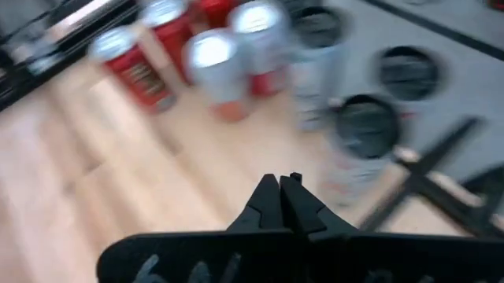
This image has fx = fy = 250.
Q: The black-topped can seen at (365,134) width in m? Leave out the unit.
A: 0.040
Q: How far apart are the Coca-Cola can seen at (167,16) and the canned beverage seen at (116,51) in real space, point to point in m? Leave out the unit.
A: 0.078
